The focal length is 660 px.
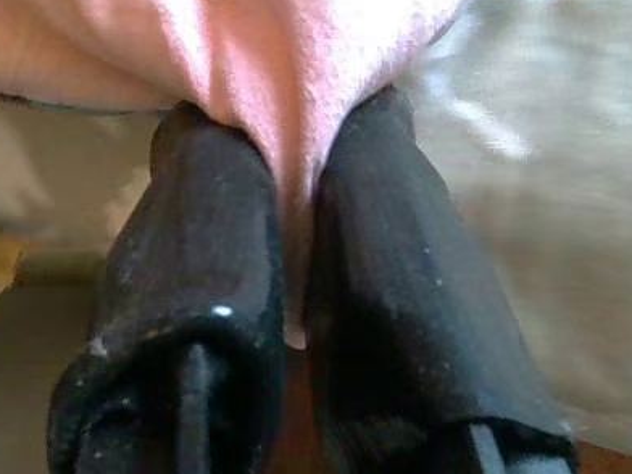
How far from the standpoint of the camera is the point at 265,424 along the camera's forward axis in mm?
67

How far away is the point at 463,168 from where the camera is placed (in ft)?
0.402

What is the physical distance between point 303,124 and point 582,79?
81mm

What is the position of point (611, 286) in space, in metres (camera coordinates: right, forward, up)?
(0.062, 0.142, -0.010)

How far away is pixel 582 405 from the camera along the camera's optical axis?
6.58 inches

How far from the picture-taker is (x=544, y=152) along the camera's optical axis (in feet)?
0.417

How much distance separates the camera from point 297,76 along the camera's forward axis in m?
0.064

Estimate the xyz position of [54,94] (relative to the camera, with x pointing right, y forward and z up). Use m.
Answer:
(-0.036, 0.084, 0.020)

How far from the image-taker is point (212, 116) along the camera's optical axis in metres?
0.065

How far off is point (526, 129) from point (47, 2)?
88mm

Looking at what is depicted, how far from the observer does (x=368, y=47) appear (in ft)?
0.234

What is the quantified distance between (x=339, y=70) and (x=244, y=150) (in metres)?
0.013

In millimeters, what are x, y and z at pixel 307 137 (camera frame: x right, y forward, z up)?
(-1, 64, 10)

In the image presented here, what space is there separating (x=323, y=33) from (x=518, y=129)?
68mm

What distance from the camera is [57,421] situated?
0.213 ft

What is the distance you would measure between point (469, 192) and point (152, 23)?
7.6 cm

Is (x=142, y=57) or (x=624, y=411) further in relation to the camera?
(x=624, y=411)

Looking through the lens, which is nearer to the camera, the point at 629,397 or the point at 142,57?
the point at 142,57

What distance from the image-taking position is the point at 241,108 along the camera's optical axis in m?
0.064

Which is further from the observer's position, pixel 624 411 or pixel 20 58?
pixel 624 411
